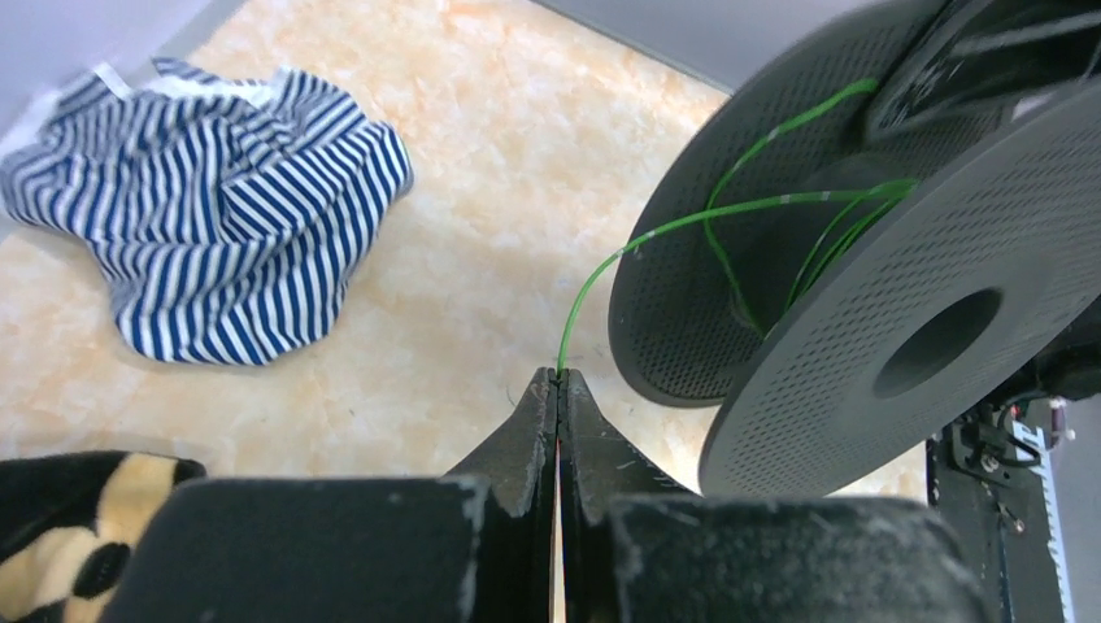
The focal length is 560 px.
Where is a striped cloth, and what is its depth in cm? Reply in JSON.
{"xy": [223, 182], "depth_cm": 36.9}
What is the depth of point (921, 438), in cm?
25.8
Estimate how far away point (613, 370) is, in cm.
43.7
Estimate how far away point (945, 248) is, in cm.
14.5
